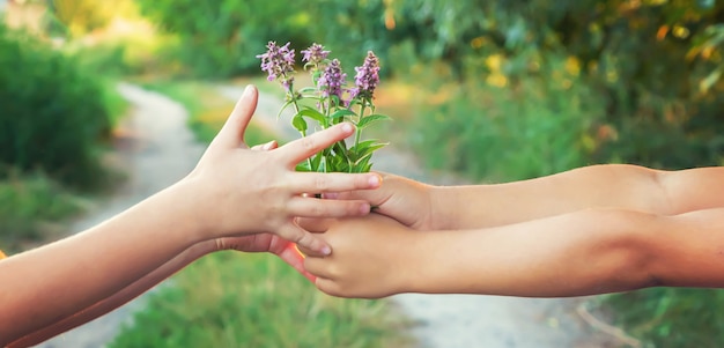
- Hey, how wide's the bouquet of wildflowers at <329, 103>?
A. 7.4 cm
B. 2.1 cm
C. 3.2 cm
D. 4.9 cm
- A.
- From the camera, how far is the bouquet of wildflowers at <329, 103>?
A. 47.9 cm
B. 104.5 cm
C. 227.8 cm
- B.
